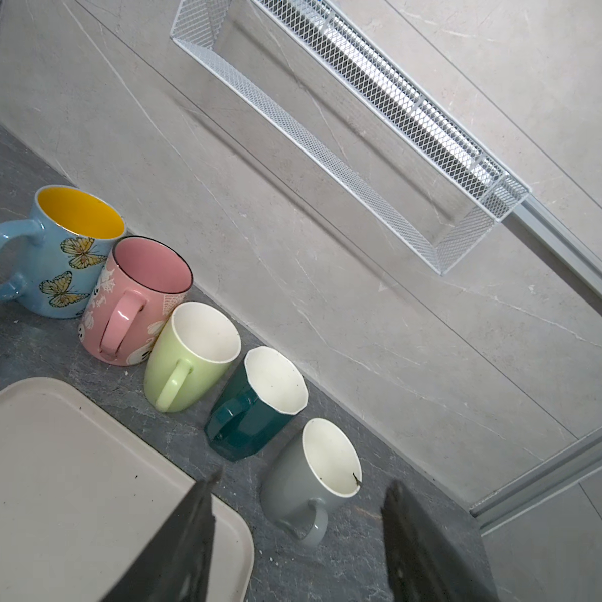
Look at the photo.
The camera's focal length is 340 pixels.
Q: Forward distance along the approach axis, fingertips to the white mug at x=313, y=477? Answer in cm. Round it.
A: roughly 16 centimetres
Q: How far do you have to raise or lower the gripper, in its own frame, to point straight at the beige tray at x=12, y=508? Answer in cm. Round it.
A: down: 15 centimetres
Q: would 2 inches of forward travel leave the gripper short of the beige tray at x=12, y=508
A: yes
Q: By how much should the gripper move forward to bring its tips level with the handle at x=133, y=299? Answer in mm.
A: roughly 219 millimetres
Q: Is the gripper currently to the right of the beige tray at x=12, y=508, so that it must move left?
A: yes
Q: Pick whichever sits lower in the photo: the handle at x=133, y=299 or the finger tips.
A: the finger tips
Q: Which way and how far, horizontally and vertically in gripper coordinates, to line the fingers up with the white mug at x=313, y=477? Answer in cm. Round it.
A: right: 1 centimetre, then down: 20 centimetres
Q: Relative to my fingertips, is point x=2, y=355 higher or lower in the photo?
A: higher
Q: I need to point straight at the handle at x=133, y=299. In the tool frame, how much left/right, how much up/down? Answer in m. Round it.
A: left: 0.16 metres, down: 0.05 metres
